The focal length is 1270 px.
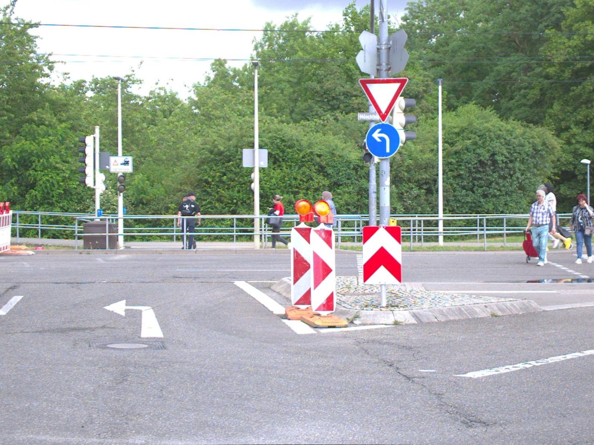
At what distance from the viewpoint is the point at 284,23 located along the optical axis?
78.2 metres

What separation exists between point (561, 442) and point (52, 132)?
43306mm

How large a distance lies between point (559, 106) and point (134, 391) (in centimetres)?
7087

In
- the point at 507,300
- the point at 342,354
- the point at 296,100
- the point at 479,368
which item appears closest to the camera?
the point at 479,368

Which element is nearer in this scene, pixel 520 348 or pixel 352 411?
pixel 352 411

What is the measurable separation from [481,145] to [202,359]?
4140 centimetres

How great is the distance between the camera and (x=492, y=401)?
9977 millimetres

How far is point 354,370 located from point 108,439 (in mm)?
3993

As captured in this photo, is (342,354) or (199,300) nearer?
(342,354)

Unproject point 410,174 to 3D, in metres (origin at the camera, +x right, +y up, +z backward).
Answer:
(4.56, 1.93, -50.89)

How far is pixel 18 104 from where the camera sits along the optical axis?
55666 mm

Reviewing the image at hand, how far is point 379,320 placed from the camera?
52.7 ft

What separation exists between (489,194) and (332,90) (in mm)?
20604

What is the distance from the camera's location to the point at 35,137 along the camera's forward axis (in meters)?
49.7

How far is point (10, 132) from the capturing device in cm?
5150

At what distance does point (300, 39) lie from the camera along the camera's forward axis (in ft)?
248

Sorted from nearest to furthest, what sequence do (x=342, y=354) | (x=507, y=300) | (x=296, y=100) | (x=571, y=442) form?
(x=571, y=442) < (x=342, y=354) < (x=507, y=300) < (x=296, y=100)

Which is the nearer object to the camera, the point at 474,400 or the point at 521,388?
the point at 474,400

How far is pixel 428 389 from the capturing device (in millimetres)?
10556

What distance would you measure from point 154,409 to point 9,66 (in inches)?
1702

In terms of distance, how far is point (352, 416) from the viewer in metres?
9.24

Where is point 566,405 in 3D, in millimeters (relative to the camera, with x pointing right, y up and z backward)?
(2089, -1413, -9869)

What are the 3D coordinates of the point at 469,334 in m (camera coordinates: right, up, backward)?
(2.16, -1.39, -15.92)
